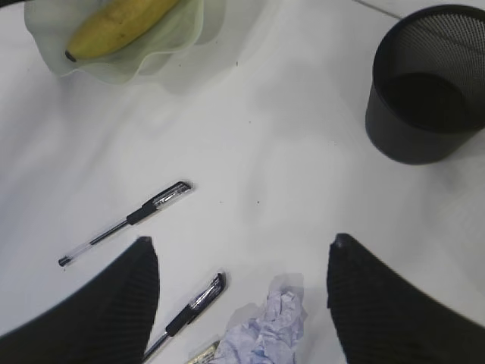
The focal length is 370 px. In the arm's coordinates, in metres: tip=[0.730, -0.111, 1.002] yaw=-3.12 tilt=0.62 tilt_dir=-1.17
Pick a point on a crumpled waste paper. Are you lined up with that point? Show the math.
Crumpled waste paper: at (261, 334)
Where the gripper would land if lowered vertically: (299, 229)
Error right in the image ~ -0.025 m
Error up in the image ~ -0.072 m
Image right, in the arm's axes = (cos(yaw), sin(yaw)) = (cos(-3.12), sin(-3.12)) = (-1.000, -0.022)
Image up, in the arm's axes = (-sin(yaw), cos(yaw)) = (0.022, -1.000)
Move = error right * image right + error up * image up = -0.025 * (-1.000, -0.022) + (-0.072) * (0.022, -1.000) = (0.023, 0.073) m
Target = tip + move = (0.730, -0.111) + (0.023, 0.073) = (0.753, -0.038) m
Length of the move = sqrt(0.023**2 + 0.073**2) = 0.077 m
Lined up (within 0.02 m)? 0.077 >= 0.02, so no
